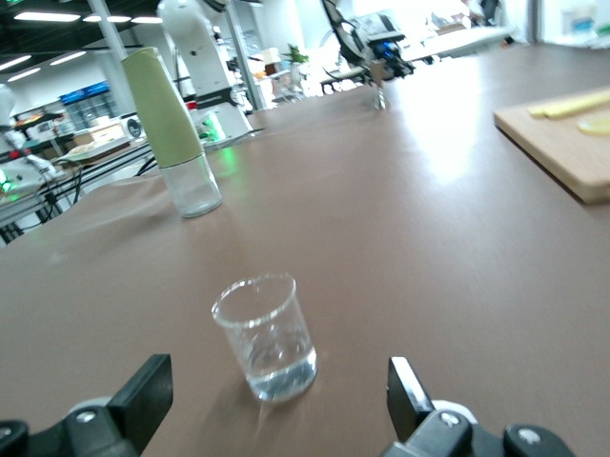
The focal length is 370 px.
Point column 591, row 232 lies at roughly 275 millimeters from the camera.
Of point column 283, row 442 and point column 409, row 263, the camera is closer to point column 283, row 442.
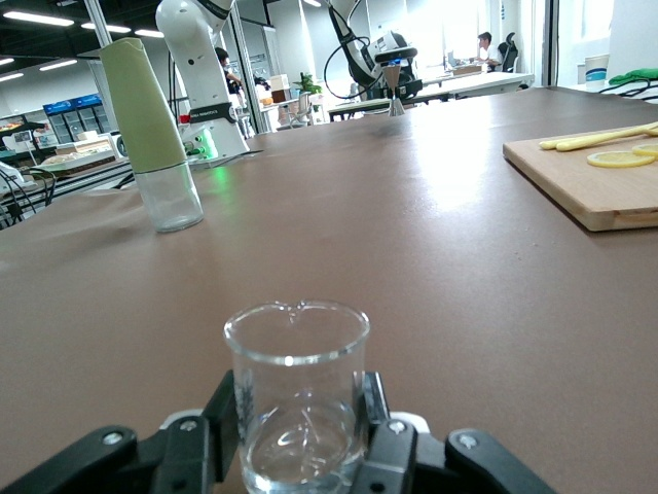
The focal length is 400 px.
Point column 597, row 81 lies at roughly 1283 millimeters from the camera.
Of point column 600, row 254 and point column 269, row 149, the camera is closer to point column 600, row 254.
